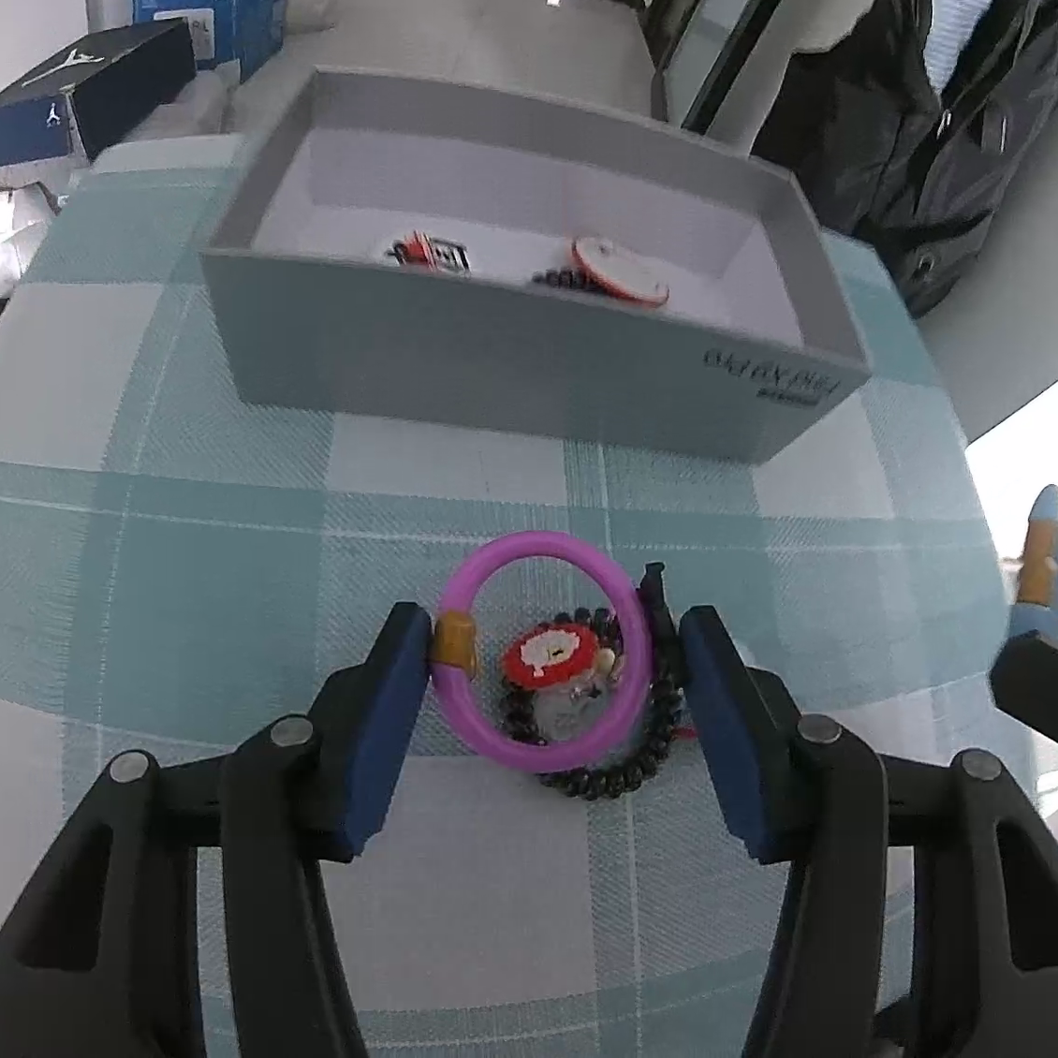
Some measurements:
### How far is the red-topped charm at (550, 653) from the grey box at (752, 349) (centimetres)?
9.2 cm

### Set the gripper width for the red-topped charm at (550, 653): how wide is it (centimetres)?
2.4 cm

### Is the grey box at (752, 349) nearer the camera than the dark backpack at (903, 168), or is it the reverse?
The grey box

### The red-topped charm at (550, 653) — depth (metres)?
0.135 m

